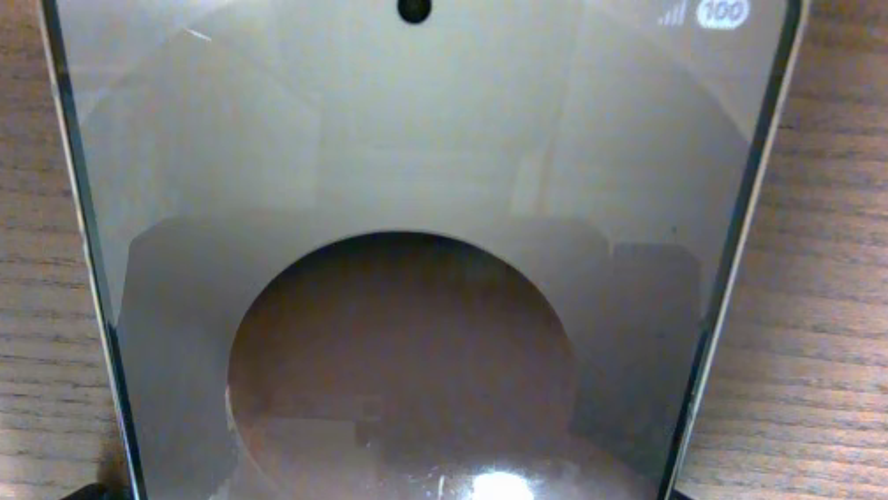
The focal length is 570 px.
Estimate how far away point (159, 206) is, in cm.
6.9
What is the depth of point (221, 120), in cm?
6.5
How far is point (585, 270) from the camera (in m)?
0.071
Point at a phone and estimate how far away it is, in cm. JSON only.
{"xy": [413, 191], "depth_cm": 6.7}
